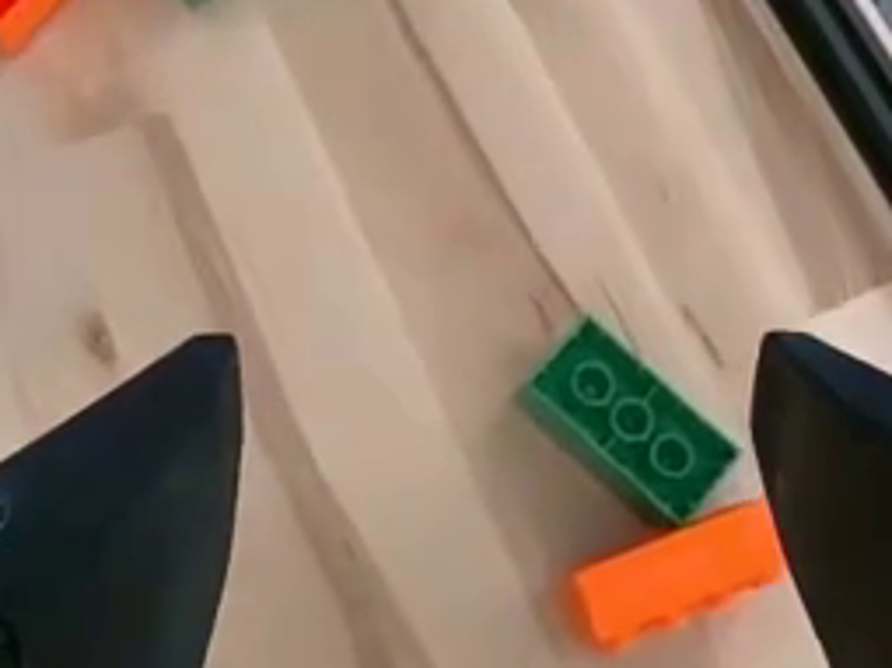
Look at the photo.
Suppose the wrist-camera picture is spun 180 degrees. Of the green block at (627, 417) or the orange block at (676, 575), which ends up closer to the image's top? the orange block
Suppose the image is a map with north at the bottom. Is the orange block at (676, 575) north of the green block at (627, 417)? yes
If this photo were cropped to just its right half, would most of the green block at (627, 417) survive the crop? yes
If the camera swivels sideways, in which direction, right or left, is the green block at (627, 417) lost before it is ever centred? left
